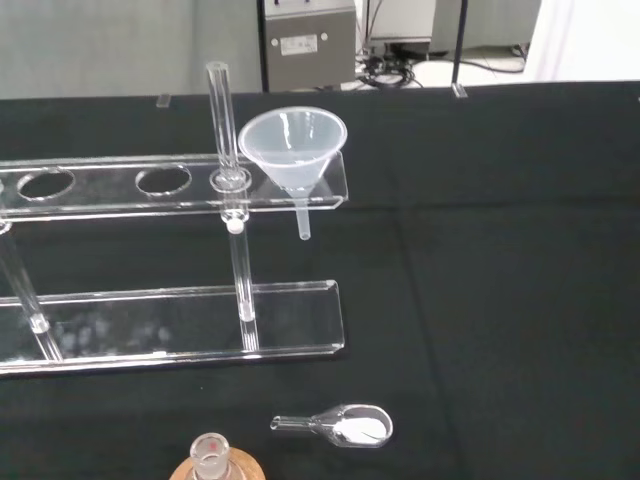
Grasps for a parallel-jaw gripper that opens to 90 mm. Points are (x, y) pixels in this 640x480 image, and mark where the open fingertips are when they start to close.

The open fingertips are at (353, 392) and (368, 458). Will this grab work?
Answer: Yes

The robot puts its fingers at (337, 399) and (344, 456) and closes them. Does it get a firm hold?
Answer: Yes

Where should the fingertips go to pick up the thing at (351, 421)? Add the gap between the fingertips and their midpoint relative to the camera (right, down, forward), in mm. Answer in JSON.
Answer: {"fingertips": [[336, 401], [348, 453]], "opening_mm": 52, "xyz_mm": [17, 164, 540]}

